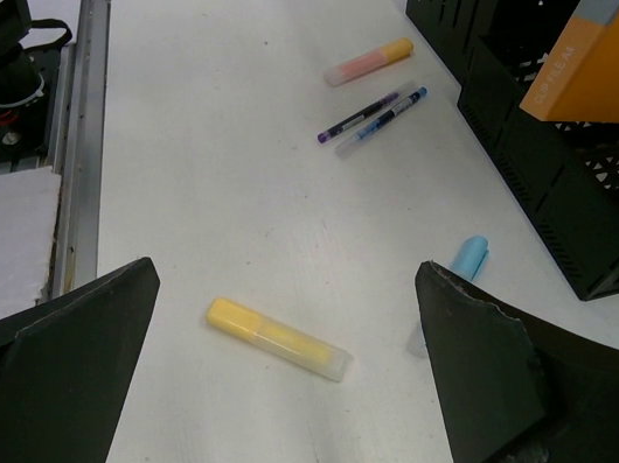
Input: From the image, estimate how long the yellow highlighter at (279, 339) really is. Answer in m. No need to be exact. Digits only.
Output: 0.12
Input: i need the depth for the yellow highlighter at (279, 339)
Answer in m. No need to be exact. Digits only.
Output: 0.35
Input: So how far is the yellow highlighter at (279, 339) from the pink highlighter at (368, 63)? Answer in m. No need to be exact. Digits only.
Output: 0.36
